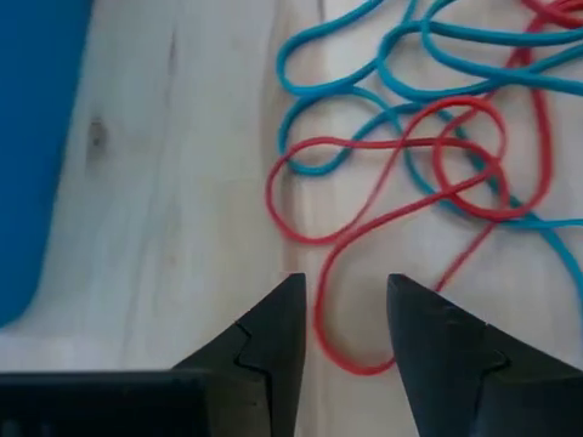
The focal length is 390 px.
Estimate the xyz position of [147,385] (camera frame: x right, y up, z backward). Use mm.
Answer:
(-13, -15, -35)

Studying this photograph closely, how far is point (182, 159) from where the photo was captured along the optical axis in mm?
136

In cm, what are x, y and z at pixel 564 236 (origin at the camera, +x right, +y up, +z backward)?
(7.6, -0.5, -10.5)

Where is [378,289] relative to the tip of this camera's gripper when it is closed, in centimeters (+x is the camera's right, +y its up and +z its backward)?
(1.0, -0.1, -0.5)

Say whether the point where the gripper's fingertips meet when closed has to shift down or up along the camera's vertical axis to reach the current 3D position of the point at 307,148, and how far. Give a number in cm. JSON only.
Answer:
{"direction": "up", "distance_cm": 4.3}

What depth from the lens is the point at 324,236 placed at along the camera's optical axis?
12.0cm

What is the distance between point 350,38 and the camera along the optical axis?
131 millimetres

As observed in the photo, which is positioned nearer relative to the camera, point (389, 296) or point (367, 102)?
point (389, 296)

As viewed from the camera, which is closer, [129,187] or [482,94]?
[482,94]

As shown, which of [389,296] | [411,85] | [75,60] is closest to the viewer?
[389,296]

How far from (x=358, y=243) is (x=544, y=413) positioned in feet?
0.249

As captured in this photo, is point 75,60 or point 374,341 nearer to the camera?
point 374,341

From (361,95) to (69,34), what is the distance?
10.7cm

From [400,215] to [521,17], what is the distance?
7.5 centimetres

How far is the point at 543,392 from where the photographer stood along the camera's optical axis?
0.044 metres

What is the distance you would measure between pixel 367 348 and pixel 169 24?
0.438ft

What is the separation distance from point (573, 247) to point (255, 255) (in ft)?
0.300

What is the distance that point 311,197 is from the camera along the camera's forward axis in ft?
0.405

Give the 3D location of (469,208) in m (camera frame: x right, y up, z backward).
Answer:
(0.050, 0.003, -0.108)

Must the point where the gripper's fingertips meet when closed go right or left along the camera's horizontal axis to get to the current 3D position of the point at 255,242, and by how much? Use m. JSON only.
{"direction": "left", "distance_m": 0.027}

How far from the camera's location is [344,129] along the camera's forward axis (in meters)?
0.125

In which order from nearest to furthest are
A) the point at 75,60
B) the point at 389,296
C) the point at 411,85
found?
the point at 389,296
the point at 411,85
the point at 75,60

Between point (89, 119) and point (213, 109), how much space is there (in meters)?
0.048

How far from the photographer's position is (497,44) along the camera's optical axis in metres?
0.115

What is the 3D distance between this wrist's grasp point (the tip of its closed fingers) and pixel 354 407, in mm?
33

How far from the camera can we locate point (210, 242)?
0.420 feet

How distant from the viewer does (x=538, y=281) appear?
0.104 metres
